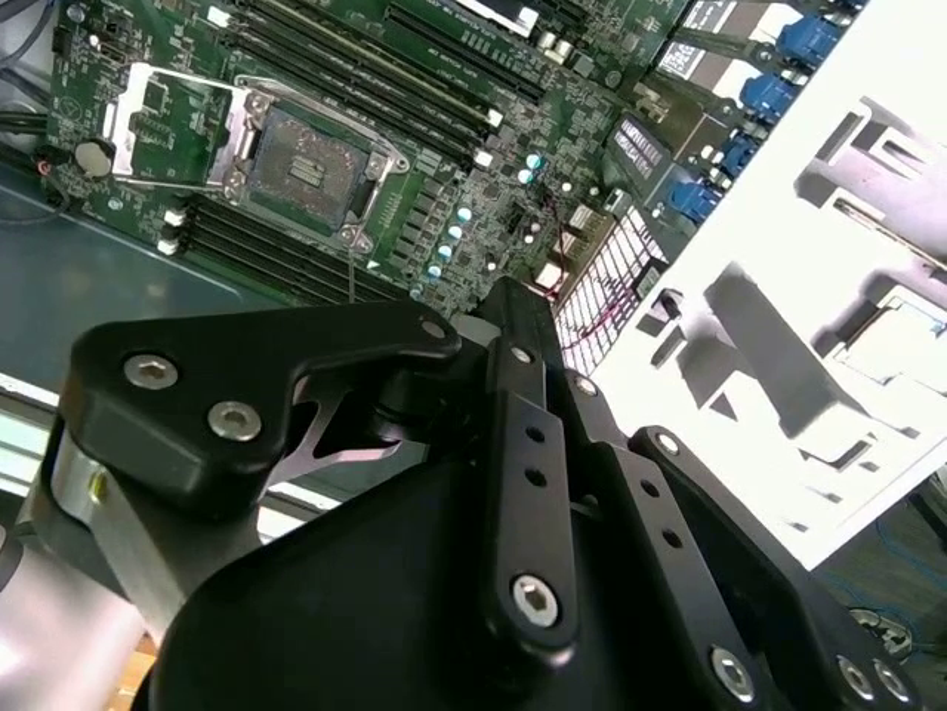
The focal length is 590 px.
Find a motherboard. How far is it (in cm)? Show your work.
Location: (320, 151)
Edge pixels: (70, 157), (602, 157)
Size in the image = 602 - 70 = 532 px
Actual size ≈ 31.1 cm
Distance from the camera = focal length × actual size / size in the image = 590 × 31.1 / 532 = 34.5 cm
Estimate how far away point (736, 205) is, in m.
0.190
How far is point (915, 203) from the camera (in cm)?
34.9
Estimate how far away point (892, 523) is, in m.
1.635
